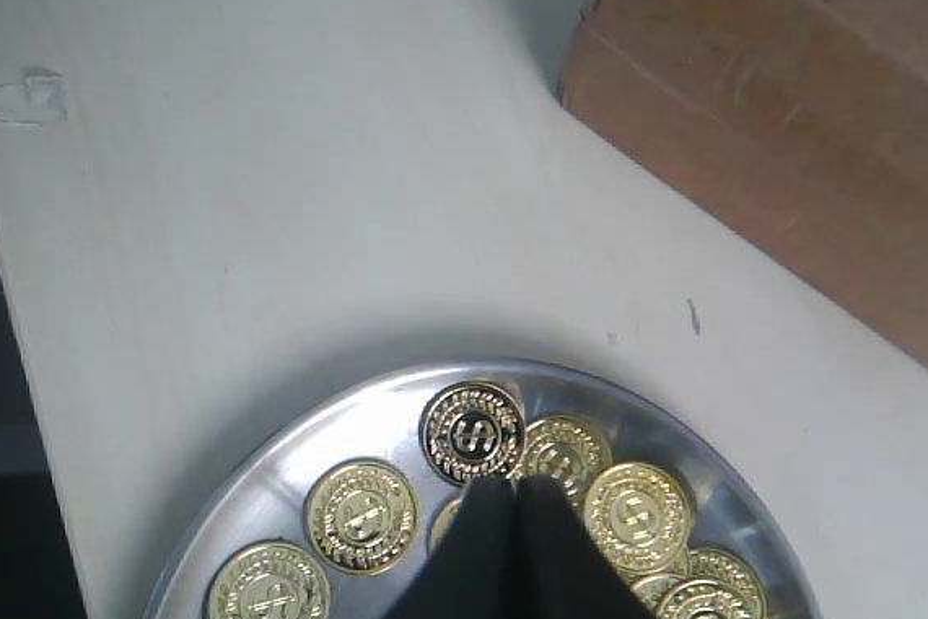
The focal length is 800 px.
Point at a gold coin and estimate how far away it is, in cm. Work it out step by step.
Position in the image: (360, 507)
Edges: (323, 554), (403, 474)
Size in the image = sqrt((403 - 323)**2 + (554 - 474)**2) = 113 px
Real size ~ 3.4 cm
Distance from the camera = focal length * real size / size in the image = 800 * 3.4 / 113 = 24.1 cm
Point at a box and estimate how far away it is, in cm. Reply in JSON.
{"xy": [834, 100], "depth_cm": 22.9}
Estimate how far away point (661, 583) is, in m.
0.253
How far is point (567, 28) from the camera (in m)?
0.332
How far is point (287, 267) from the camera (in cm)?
28.1
